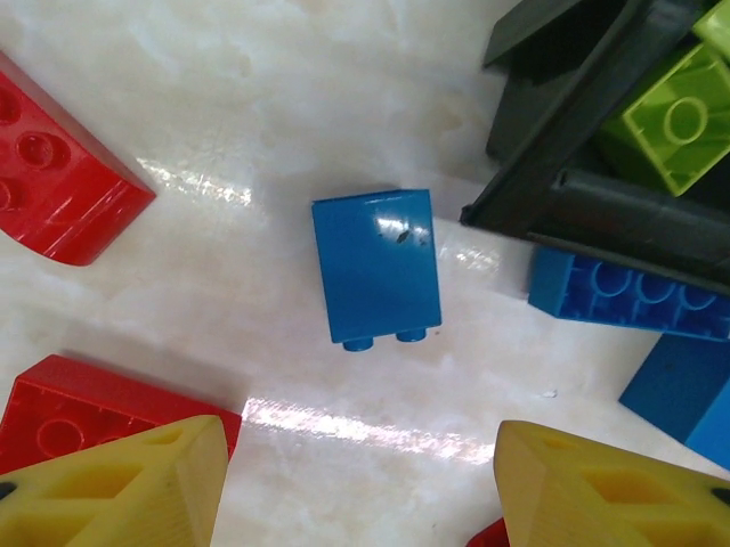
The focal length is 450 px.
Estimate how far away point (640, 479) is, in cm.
6.9
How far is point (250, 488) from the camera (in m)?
0.163
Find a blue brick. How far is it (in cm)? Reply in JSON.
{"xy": [678, 390], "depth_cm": 15.6}
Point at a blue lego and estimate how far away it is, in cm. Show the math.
Location: (376, 250)
Edges: (369, 193), (389, 334)
Span in the image = sqrt((389 - 369)**2 + (334 - 193)**2) = 142 px
True span ~ 3.9 cm
Distance from the camera = focal length * true span / span in the image = 450 * 3.9 / 142 = 12.4 cm
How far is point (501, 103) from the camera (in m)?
0.146
